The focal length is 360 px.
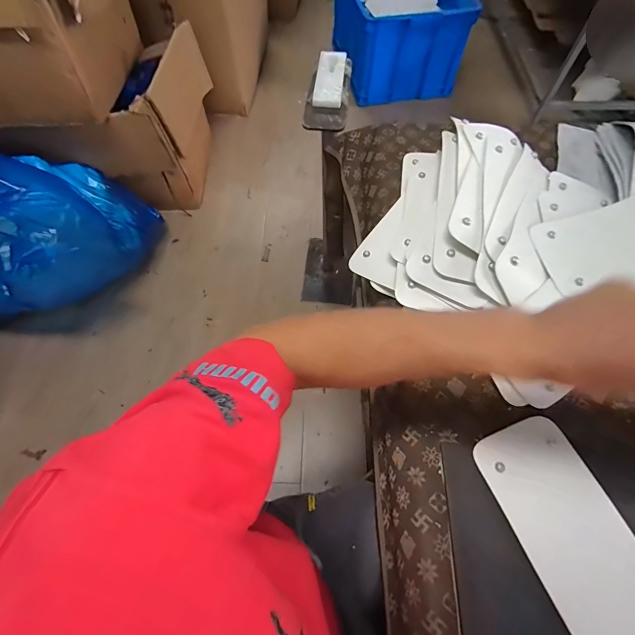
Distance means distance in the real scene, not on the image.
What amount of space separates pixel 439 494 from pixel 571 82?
2308mm

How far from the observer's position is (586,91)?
182.3cm

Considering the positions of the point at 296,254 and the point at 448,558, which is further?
the point at 296,254

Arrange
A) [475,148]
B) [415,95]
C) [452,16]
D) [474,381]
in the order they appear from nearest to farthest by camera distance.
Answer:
1. [474,381]
2. [475,148]
3. [452,16]
4. [415,95]

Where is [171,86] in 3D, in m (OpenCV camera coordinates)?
(-0.526, -0.836, 1.284)

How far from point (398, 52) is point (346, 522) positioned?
1.960 meters

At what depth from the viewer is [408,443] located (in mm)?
451

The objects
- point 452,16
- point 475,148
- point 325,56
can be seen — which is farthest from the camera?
point 452,16

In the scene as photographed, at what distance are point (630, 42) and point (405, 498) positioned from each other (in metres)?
2.351

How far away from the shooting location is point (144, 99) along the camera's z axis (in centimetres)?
115.9

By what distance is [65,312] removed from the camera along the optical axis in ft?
4.191

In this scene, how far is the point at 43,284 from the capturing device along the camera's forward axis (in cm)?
109.6

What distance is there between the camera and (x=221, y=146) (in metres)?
1.767

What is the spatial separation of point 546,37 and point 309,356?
103.20 inches

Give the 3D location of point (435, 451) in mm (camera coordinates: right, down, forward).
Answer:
(148, 168, 445)

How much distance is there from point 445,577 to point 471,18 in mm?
2069

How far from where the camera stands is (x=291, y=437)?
115.8cm

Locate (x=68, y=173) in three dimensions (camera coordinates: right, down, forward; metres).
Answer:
(-0.845, -0.490, 1.209)

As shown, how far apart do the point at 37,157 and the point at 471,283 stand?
140.7 centimetres

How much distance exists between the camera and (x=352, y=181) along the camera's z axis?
2.471ft

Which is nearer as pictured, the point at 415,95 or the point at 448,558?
the point at 448,558

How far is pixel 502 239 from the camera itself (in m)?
0.468

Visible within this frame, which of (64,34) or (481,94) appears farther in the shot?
(481,94)
